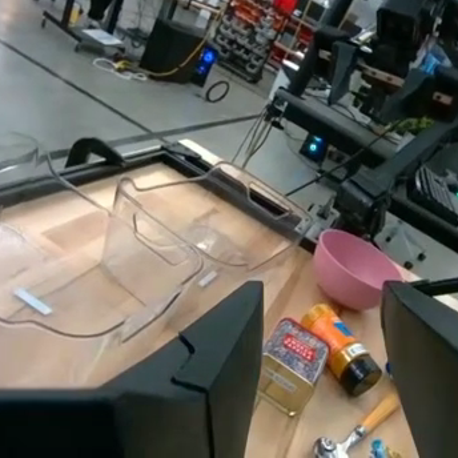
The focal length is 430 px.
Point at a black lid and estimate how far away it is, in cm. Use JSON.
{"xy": [361, 372], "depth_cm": 48.7}
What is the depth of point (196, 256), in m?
0.409
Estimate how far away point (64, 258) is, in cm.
46.8
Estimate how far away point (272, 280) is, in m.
0.632
